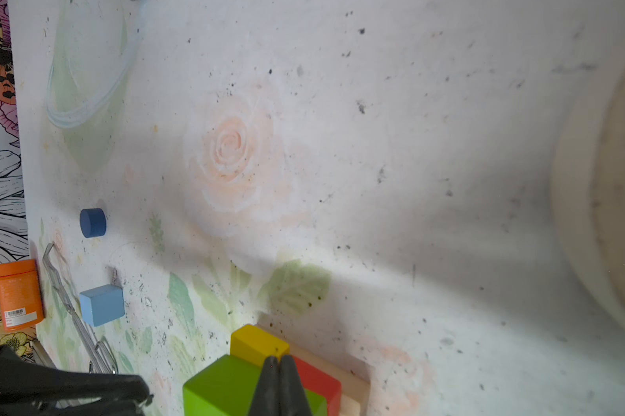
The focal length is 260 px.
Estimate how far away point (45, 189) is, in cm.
41.2
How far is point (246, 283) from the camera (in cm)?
17.5
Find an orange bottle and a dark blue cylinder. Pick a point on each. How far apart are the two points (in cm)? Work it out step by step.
Orange bottle: pixel (19, 293), depth ≈ 45.1 cm
Dark blue cylinder: pixel (93, 223), depth ≈ 28.6 cm
Gap across the image ≈ 26.8 cm
Depth gap = 45.1 − 28.6 = 16.5 cm
Total distance = √(gap across the image² + depth gap²) = √(26.8² + 16.5²) = 31.5 cm
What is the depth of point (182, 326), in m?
0.225
